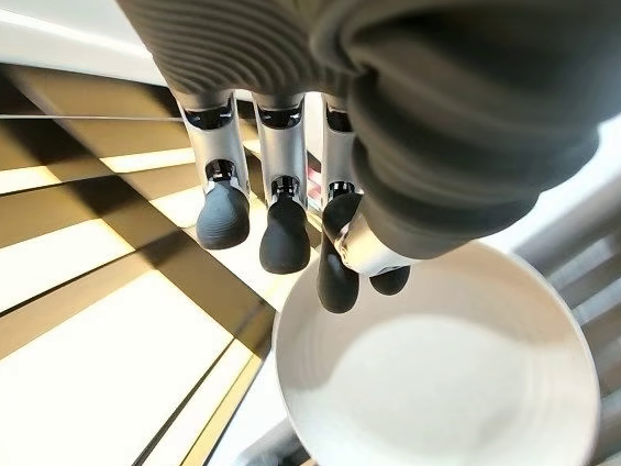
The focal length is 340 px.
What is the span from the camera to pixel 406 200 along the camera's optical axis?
68 mm

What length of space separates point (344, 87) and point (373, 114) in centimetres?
3.5

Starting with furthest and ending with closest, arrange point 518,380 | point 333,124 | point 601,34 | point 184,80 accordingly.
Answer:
point 518,380 → point 333,124 → point 184,80 → point 601,34

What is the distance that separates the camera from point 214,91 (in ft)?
0.34

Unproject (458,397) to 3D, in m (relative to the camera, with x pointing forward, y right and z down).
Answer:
(0.211, 0.093, 0.103)

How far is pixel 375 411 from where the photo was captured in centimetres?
22.4

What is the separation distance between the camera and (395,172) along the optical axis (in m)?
0.07

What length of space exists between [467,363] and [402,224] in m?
0.18

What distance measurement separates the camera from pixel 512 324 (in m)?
0.20

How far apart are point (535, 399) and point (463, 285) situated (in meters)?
0.07

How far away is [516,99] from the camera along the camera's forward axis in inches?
1.90

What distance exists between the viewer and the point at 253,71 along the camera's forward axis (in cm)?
8.7

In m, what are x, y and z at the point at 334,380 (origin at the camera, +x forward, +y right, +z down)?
(0.234, 0.017, 0.103)

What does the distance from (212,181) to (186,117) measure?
0.93 inches

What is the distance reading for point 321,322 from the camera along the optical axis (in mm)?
238

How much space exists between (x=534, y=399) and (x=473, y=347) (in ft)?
0.13

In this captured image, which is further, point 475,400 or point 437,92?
point 475,400

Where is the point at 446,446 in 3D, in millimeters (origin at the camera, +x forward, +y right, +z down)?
(206, 84, 132)

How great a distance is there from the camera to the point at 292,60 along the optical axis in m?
0.08

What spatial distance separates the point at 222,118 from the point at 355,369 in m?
0.19

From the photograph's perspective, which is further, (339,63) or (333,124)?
(333,124)

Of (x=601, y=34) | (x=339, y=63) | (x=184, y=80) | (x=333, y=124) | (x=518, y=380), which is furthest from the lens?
(x=518, y=380)
